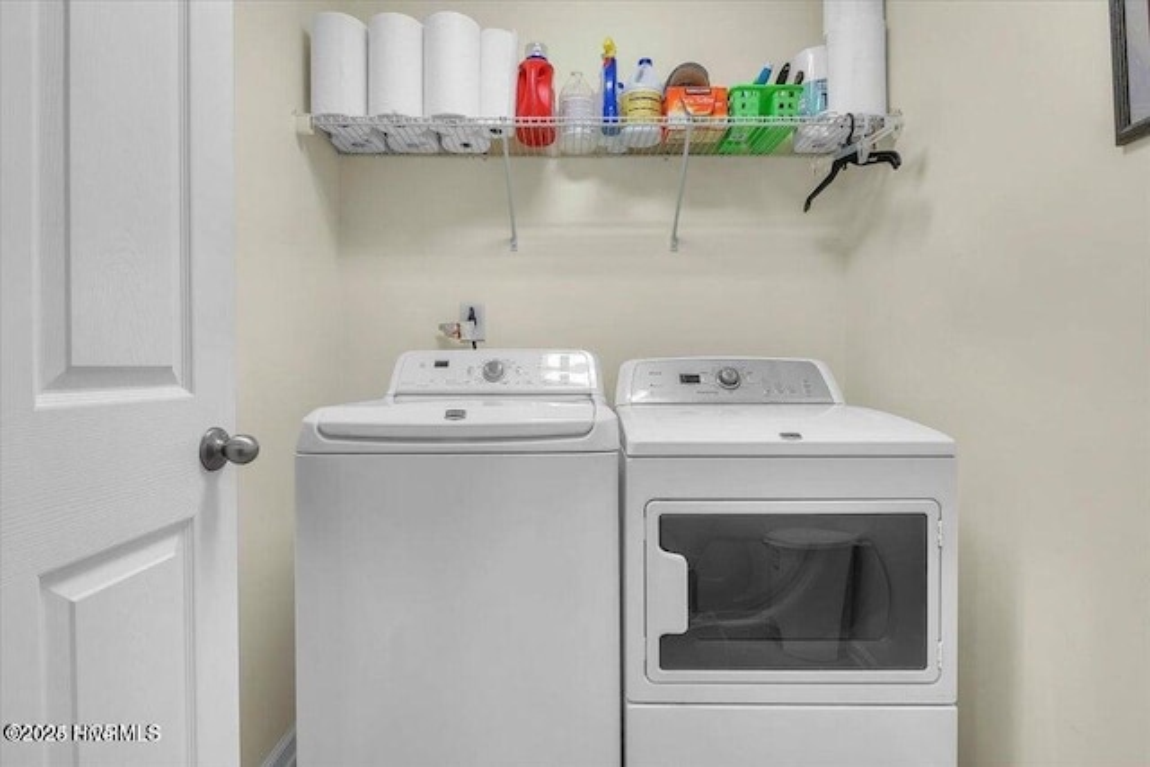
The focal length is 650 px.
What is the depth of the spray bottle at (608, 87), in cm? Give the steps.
Edges: (610, 38), (610, 136)
Physical size ~ 30.3 cm
Apparent size = 136 - 38 = 98 px
Distance = focal length * physical size / apparent size = 650 * 30.3 / 98 = 201.0 cm
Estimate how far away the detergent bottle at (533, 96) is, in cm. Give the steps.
Edges: (534, 42), (536, 149)
Physical size ~ 32.5 cm
Apparent size = sqrt((536 - 534)**2 + (149 - 42)**2) = 107 px
Distance = focal length * physical size / apparent size = 650 * 32.5 / 107 = 197.4 cm
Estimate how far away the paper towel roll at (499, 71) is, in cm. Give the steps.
Edges: (500, 28), (498, 127)
Physical size ~ 30.1 cm
Apparent size = sqrt((500 - 498)**2 + (127 - 28)**2) = 99 px
Distance = focal length * physical size / apparent size = 650 * 30.1 / 99 = 197.6 cm
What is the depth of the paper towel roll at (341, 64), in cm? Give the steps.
Edges: (337, 11), (337, 116)
Physical size ~ 30.9 cm
Apparent size = 116 - 11 = 105 px
Distance = focal length * physical size / apparent size = 650 * 30.9 / 105 = 191.3 cm
